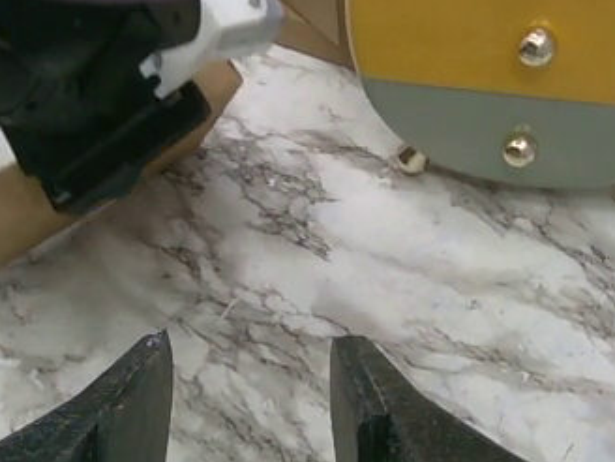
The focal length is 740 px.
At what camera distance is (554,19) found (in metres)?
0.412

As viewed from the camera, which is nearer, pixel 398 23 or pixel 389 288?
pixel 398 23

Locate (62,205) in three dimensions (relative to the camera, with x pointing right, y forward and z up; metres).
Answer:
(-0.128, 0.382, 0.013)

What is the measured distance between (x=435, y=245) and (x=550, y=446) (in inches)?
6.19

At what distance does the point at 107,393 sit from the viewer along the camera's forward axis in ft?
0.351

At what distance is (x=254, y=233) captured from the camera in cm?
53.5

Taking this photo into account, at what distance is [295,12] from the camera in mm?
664

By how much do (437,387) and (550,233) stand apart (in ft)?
0.470

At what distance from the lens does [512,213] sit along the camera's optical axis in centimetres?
52.2

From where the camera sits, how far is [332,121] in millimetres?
610

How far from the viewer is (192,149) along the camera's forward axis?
1.926ft

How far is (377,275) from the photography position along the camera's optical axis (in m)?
0.497

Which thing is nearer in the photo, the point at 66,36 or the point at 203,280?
the point at 66,36

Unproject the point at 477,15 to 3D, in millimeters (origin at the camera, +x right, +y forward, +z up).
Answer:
(97, 427, 122)

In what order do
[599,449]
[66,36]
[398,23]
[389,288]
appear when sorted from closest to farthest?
[66,36] → [599,449] → [398,23] → [389,288]

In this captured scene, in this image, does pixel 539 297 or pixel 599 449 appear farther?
pixel 539 297

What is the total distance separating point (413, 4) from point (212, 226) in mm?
214

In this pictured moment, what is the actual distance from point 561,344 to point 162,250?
0.279 m

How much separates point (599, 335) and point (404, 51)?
209 millimetres

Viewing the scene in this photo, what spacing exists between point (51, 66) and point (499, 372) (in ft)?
0.998

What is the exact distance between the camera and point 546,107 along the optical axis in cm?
45.6

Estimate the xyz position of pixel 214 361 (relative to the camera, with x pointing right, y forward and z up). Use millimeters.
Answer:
(-59, 465, -83)

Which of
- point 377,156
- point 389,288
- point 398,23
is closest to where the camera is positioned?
point 398,23
